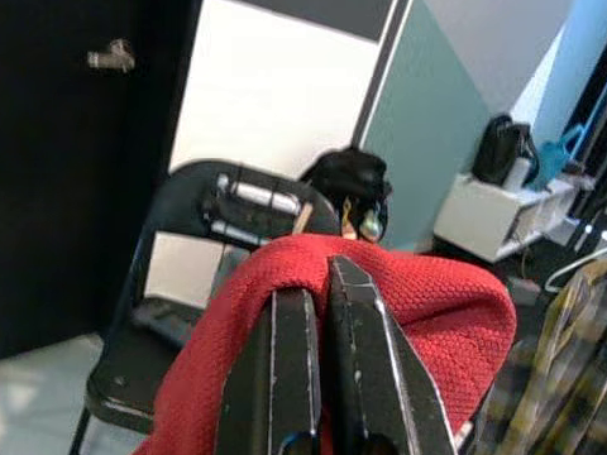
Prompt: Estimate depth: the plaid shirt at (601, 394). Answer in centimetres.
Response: 106.8 centimetres

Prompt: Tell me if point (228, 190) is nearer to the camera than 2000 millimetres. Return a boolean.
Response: true

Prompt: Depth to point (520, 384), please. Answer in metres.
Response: 1.063 metres

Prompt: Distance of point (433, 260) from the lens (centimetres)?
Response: 11.5 centimetres

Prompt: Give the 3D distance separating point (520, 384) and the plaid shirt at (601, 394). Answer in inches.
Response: 6.5 inches

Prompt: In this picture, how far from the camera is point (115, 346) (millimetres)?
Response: 923 millimetres

